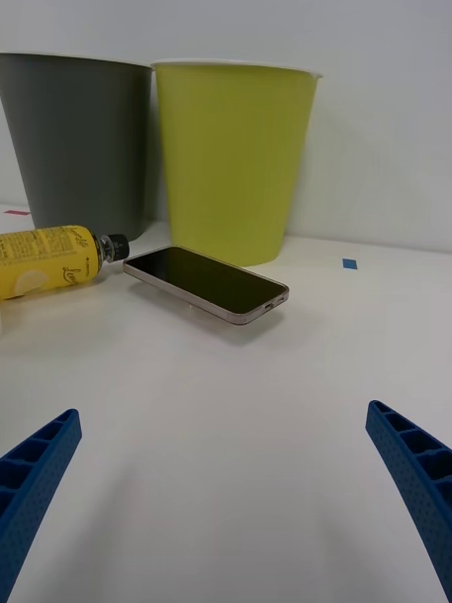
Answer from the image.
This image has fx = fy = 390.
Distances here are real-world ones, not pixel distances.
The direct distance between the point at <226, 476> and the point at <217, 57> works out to 55.6 cm.
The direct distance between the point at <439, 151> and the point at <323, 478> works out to 52.6 cm.
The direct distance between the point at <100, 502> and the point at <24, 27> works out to 68.4 cm.
